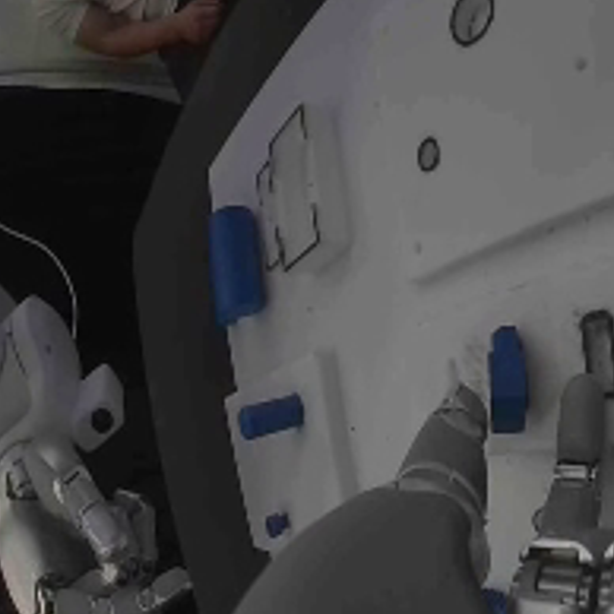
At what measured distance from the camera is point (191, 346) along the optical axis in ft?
1.60

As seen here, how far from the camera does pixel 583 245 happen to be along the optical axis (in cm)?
12.9

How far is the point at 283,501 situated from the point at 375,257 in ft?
0.49

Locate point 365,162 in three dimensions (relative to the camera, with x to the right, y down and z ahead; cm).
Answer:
(2.7, -6.0, 22.8)

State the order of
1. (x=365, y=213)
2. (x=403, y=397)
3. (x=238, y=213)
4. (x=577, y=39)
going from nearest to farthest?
1. (x=577, y=39)
2. (x=403, y=397)
3. (x=365, y=213)
4. (x=238, y=213)

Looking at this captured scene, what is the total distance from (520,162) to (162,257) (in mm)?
501

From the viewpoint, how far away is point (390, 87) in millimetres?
202

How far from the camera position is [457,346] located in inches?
6.56

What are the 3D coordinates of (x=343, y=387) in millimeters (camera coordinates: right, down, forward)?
(20, 36, 245)

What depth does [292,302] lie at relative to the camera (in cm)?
28.9

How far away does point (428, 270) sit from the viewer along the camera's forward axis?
18.1 centimetres

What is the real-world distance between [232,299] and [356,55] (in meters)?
0.14

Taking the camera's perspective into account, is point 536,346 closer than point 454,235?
Yes

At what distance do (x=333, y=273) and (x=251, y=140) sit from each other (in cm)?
13.7

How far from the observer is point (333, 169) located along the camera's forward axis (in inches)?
9.50

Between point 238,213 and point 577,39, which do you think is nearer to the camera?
point 577,39

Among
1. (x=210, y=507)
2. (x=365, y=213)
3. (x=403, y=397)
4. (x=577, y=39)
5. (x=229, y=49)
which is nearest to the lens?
(x=577, y=39)

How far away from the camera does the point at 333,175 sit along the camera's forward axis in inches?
9.49

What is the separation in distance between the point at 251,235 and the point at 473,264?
182mm

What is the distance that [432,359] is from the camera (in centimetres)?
17.8

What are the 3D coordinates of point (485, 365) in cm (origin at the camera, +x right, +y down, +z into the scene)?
(6.7, 1.6, 15.5)

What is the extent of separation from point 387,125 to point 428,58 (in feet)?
0.10

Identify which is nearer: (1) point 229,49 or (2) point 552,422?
(2) point 552,422
